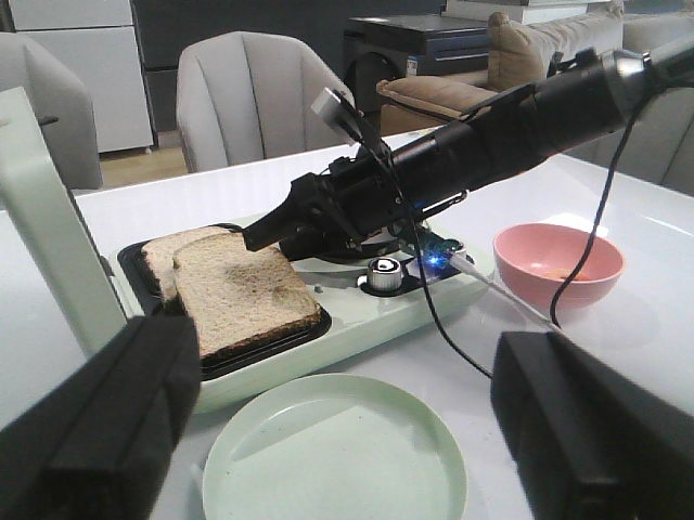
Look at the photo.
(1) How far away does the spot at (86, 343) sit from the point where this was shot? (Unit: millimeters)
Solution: Close to 331 millimeters.
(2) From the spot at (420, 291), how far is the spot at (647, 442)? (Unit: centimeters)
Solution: That's roughly 43.3 centimeters.
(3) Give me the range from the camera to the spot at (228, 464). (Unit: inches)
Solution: Depth: 15.4 inches.
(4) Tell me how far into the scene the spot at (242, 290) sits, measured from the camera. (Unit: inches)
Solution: I'd say 18.3 inches.
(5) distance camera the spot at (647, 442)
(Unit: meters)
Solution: 0.070 meters, roughly.
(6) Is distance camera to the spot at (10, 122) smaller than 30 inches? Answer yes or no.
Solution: Yes.
